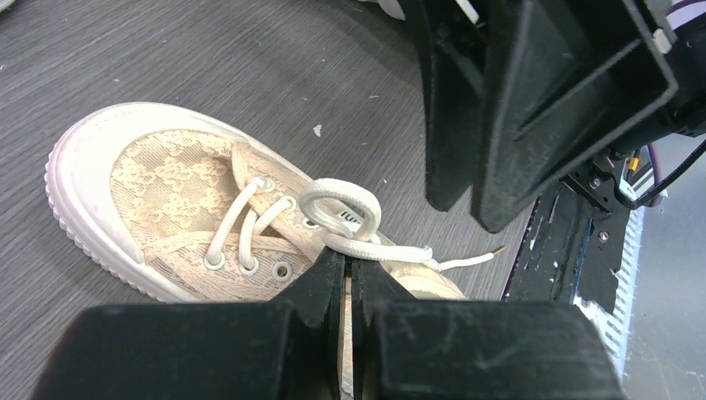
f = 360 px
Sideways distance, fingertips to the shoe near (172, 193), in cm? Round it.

Measured sideways from the fingers, the position of the shoe near (172, 193) is 8 centimetres to the left.

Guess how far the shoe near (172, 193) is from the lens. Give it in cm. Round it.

Measured from the camera, the shoe near (172, 193) is 17 centimetres away.

